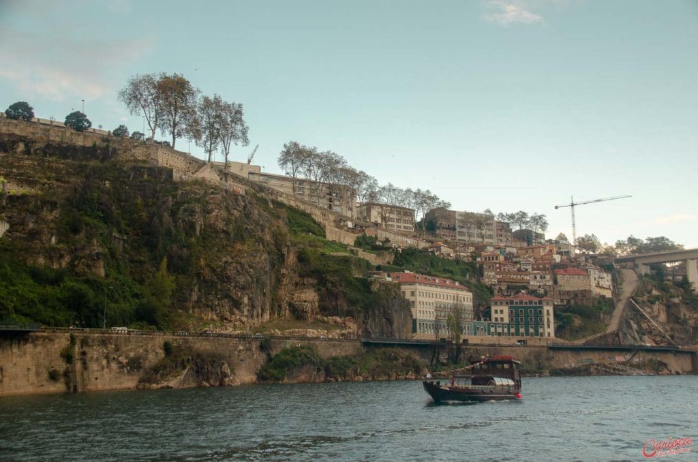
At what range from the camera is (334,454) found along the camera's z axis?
45000 millimetres

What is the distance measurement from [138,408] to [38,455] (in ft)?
70.5

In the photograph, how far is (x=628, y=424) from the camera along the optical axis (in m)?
61.3

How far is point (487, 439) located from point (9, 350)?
4790 centimetres

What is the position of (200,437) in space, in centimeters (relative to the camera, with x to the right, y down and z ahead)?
(-985, 1368, 4925)

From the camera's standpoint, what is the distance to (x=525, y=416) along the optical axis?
6681 centimetres

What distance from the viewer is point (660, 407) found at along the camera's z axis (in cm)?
7569

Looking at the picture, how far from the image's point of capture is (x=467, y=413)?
227ft

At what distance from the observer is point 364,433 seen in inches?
2122

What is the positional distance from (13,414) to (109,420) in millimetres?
7921

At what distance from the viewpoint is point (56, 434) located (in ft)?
160

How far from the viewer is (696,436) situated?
54656mm

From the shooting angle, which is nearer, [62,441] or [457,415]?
[62,441]

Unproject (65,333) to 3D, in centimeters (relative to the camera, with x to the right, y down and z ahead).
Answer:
(-2979, 1076, 7812)

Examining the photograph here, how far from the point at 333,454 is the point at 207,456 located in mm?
7590

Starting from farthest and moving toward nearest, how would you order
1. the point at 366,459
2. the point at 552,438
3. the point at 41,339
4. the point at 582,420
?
the point at 41,339 → the point at 582,420 → the point at 552,438 → the point at 366,459

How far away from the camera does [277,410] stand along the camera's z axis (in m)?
65.4

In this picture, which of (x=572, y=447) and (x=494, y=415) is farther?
(x=494, y=415)

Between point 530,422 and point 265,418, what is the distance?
22.2m

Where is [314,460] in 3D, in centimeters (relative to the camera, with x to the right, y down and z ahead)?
(-198, 1323, 4281)

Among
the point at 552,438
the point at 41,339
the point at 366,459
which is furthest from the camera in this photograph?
the point at 41,339

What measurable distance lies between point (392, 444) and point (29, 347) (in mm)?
43094

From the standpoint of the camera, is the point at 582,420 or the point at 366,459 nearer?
the point at 366,459
